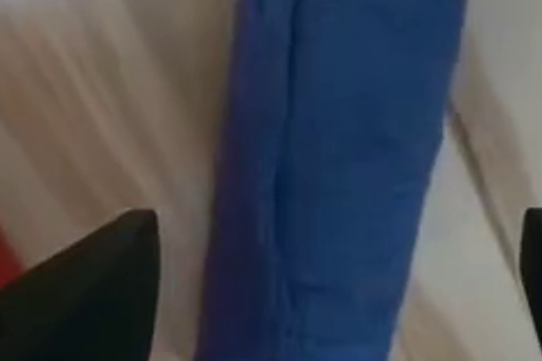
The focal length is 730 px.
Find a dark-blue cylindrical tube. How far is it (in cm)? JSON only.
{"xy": [324, 298], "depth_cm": 13.6}
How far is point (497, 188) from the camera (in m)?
0.170
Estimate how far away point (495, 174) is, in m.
0.169
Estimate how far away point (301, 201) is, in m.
0.131
